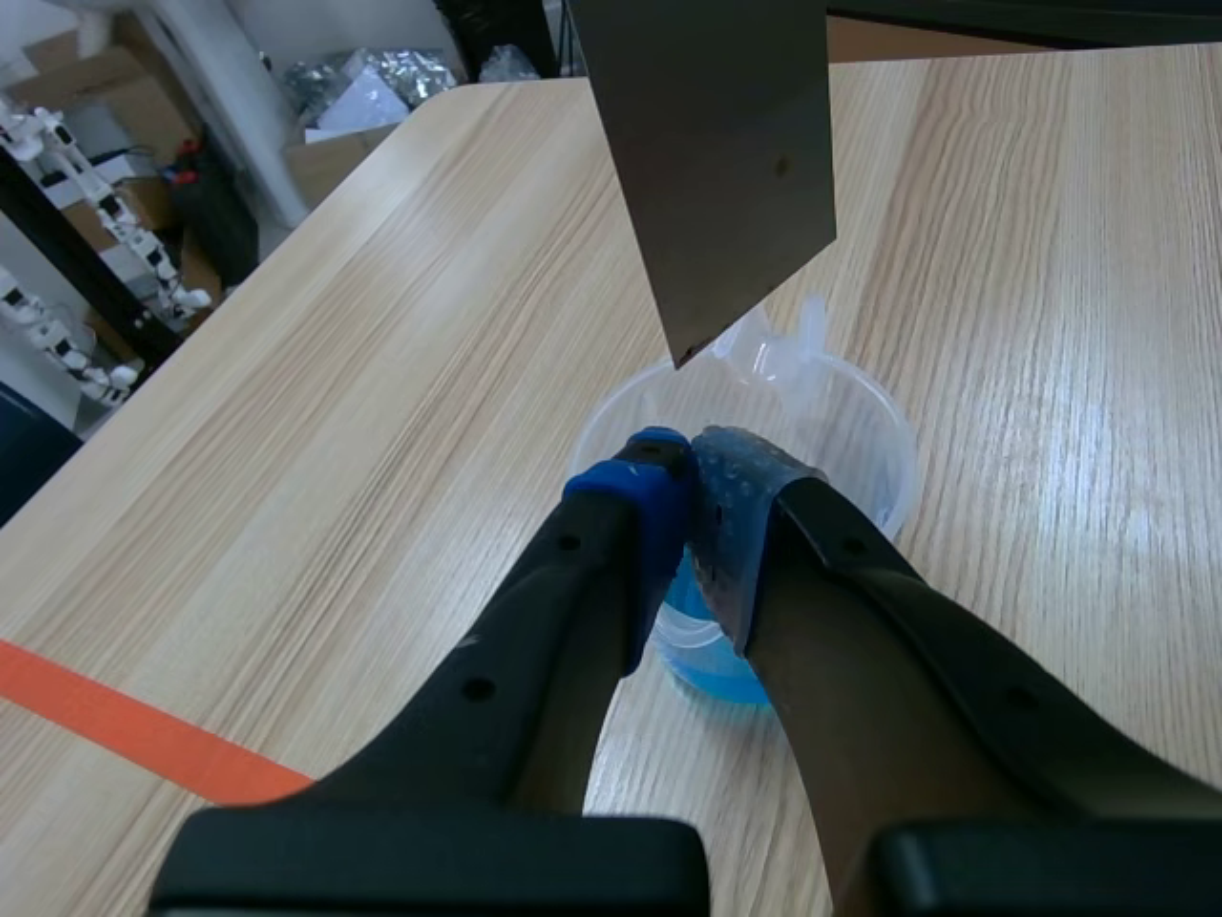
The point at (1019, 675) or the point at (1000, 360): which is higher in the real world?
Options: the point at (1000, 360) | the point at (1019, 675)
the point at (1019, 675)
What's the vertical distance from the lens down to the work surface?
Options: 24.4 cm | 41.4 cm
24.4 cm
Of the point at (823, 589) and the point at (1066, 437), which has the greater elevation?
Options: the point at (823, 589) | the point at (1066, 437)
the point at (823, 589)
